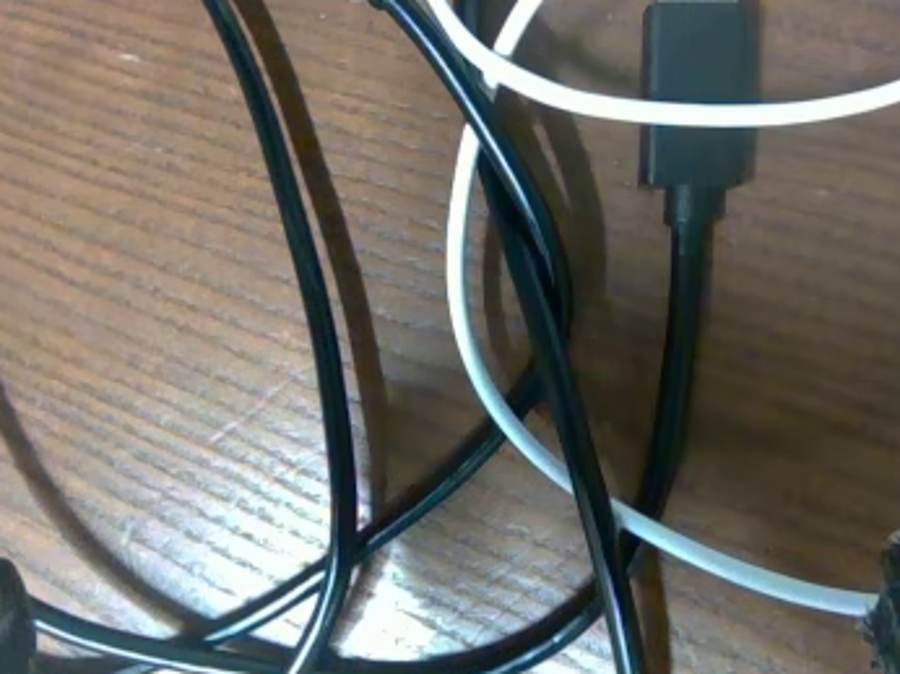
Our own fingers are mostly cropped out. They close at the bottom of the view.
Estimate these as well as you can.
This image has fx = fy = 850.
How far must the jaws travel forward to reach the level of the black USB plug @ 695,24? (Unit: centimetres) No need to be exact. Just the number.
Answer: 6
Alignment to the black USB plug @ 695,24, two components please: lateral and vertical. (Unit: centimetres) No need to be exact.
Answer: 4 to the right, 6 up
